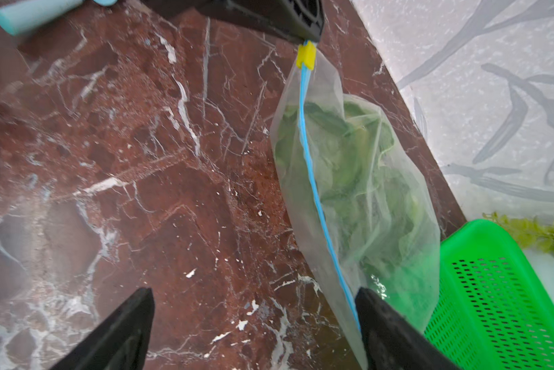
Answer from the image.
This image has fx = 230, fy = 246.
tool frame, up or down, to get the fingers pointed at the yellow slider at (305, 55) up
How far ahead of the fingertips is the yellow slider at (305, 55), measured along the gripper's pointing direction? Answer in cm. 8.9
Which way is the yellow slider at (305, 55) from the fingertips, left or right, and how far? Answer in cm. right by 3.1
